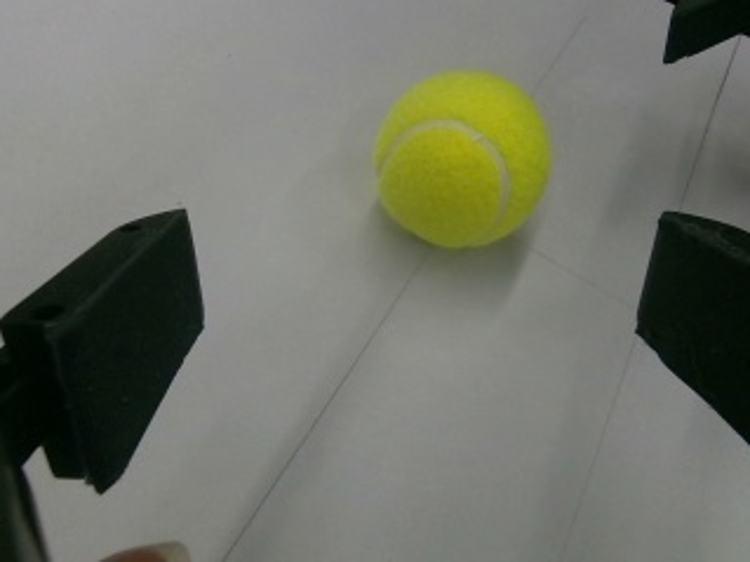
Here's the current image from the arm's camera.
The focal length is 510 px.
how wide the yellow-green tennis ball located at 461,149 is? 6.3 cm
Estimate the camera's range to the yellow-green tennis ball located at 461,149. 16.6 cm
